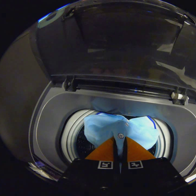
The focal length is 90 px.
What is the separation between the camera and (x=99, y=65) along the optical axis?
13.1 cm

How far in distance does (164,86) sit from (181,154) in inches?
6.77

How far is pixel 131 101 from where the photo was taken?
0.446 ft

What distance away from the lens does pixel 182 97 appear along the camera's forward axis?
10.4cm

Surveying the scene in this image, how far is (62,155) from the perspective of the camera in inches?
6.41

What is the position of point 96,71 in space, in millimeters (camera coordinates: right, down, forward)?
(-4, -49, 142)

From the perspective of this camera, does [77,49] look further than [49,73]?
No

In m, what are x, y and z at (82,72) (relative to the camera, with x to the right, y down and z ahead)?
(-0.029, -0.051, 0.151)

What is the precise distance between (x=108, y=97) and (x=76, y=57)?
95mm

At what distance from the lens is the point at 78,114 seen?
215 millimetres

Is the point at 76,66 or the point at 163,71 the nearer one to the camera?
the point at 163,71

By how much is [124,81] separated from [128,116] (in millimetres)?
88

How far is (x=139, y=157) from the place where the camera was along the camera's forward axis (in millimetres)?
65

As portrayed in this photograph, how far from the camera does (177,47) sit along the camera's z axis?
6.1cm

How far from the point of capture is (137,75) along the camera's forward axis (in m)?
0.123

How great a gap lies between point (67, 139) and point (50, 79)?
0.165 m
